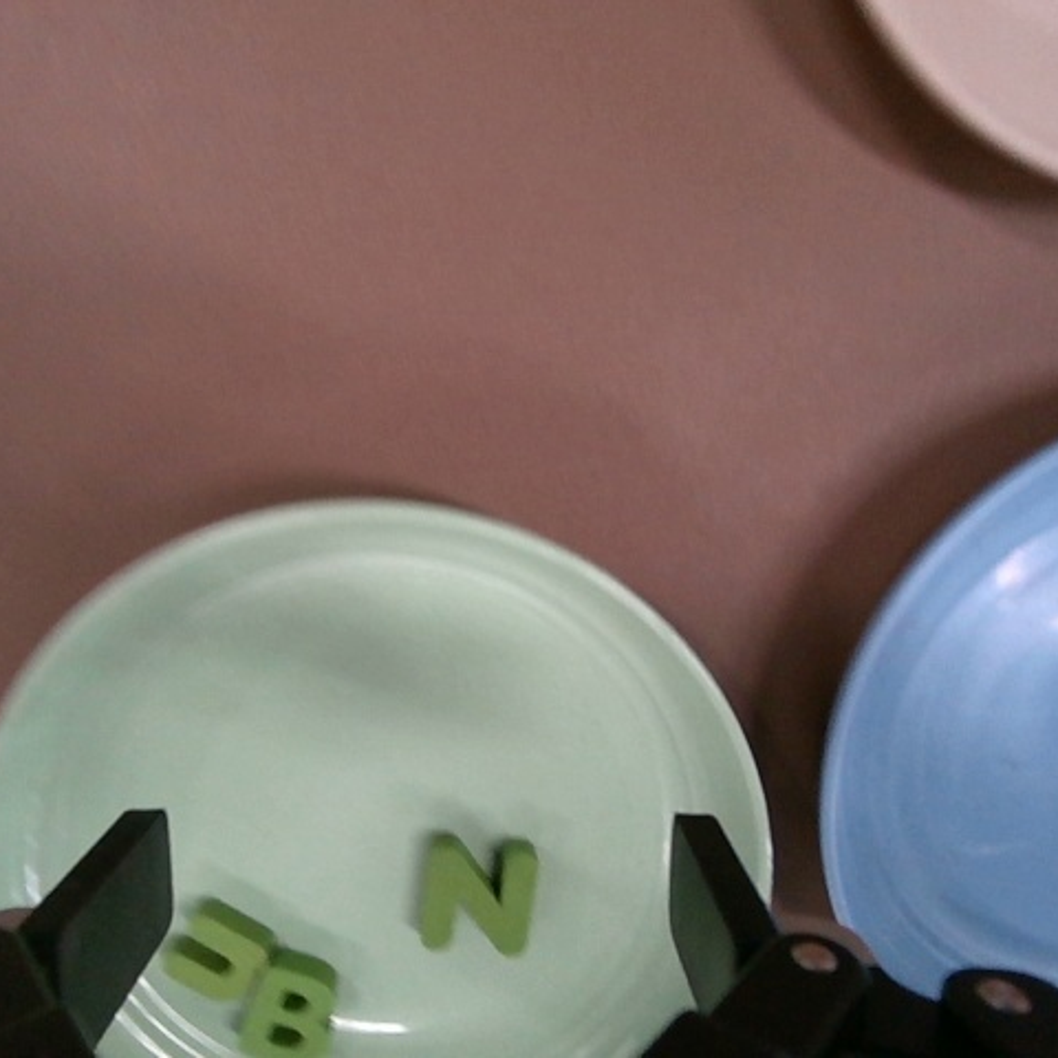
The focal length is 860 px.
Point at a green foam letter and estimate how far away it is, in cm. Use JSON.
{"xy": [225, 948], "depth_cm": 23.1}
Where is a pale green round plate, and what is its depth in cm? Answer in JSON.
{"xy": [338, 682], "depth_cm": 22.3}
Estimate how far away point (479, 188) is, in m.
0.205
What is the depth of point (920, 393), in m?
0.218
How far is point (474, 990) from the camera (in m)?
0.242
